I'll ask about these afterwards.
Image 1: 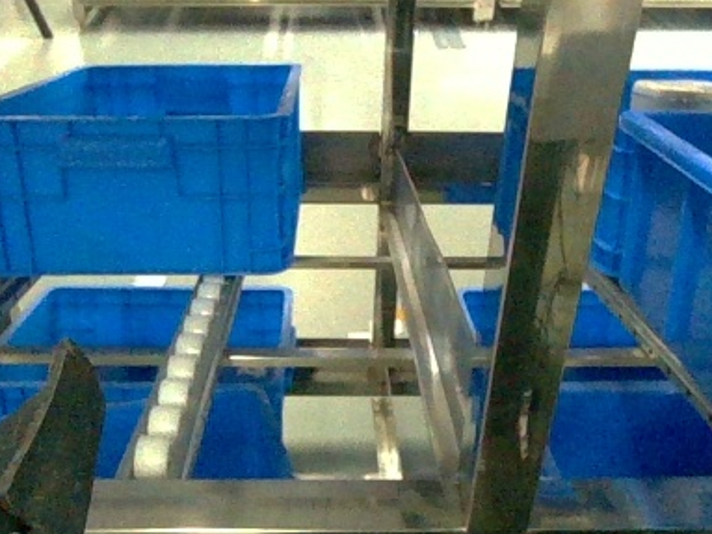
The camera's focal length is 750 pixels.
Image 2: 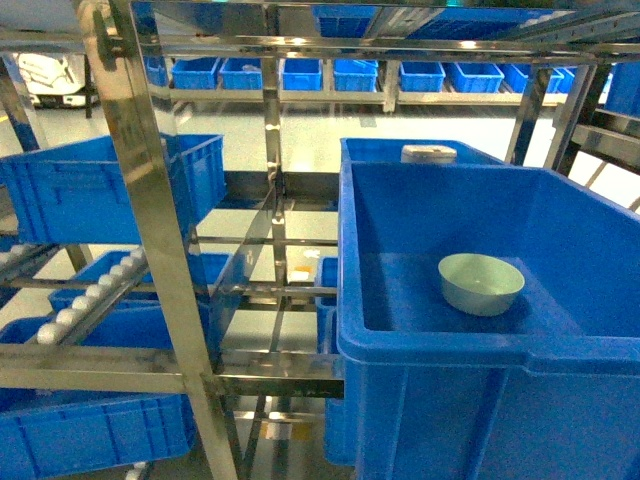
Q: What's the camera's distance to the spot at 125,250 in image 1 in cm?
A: It's about 73.5 cm away.
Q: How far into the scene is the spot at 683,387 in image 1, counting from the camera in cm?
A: The spot at 683,387 in image 1 sits about 58.6 cm away.
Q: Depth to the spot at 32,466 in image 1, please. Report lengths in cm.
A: I'd say 8.4 cm.
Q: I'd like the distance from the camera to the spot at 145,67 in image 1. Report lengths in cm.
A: It's about 105.9 cm away.
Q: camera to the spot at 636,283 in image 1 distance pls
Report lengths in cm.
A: Depth: 67.8 cm.
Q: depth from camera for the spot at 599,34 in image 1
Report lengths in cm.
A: Close to 28.7 cm.
